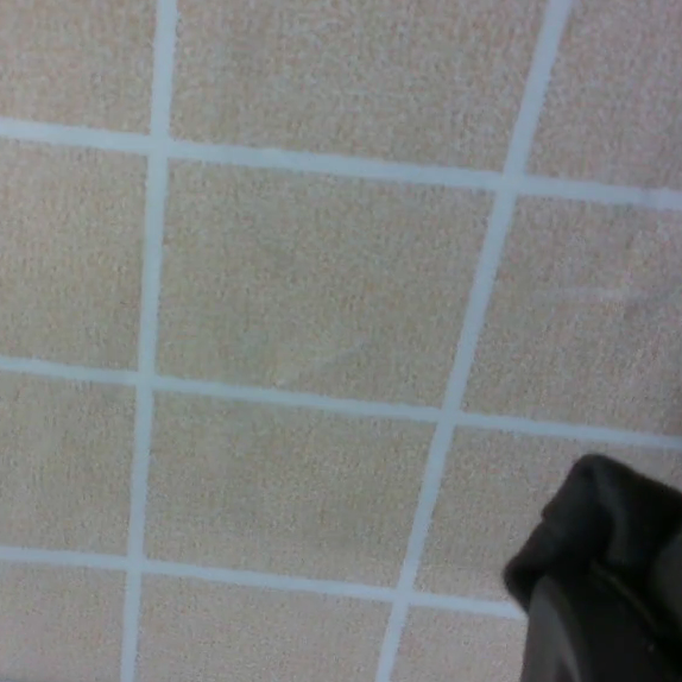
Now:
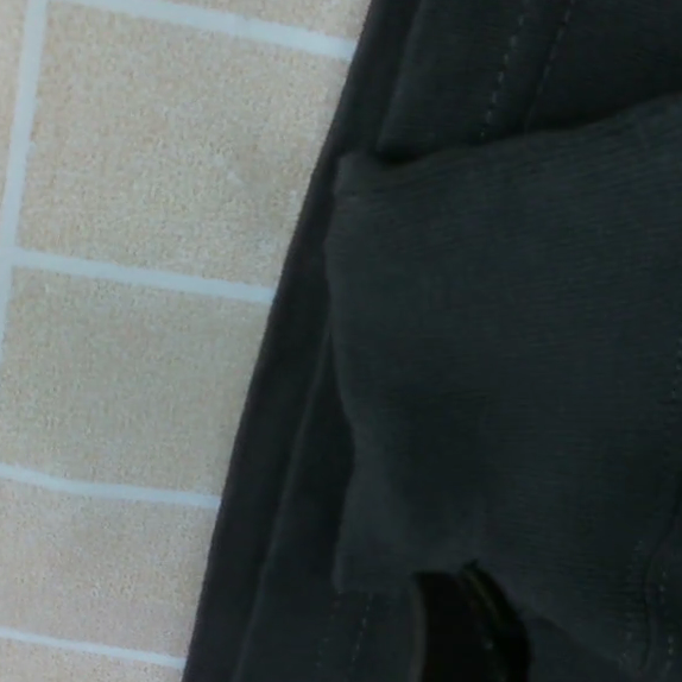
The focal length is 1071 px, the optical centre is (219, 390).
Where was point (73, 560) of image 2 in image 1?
out of view
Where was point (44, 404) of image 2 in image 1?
out of view
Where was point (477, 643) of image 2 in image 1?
on the gripper
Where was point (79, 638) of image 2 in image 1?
out of view
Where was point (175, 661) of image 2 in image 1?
out of view
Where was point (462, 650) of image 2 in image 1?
on the gripper
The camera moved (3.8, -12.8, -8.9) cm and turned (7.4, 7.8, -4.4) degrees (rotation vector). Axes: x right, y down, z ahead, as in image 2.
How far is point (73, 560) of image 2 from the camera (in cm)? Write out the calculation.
In image 1: out of view, so can't triangulate
Depth ≈ 19.5 cm
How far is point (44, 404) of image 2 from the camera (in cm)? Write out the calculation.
In image 1: out of view, so can't triangulate
Depth ≈ 18.1 cm
